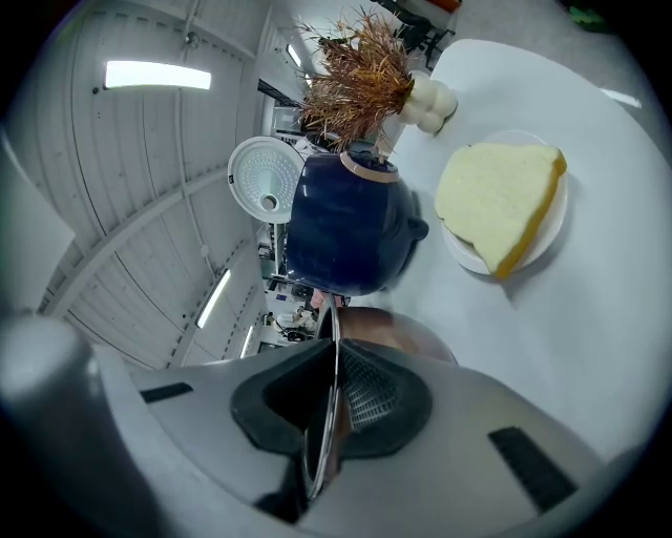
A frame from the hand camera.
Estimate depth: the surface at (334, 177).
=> About 20.1 cm
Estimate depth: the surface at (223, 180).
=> About 231.0 cm
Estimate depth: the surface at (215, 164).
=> About 197.9 cm
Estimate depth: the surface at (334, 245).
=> About 21.1 cm
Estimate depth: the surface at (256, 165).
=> About 37.7 cm
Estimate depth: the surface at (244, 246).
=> About 358.0 cm
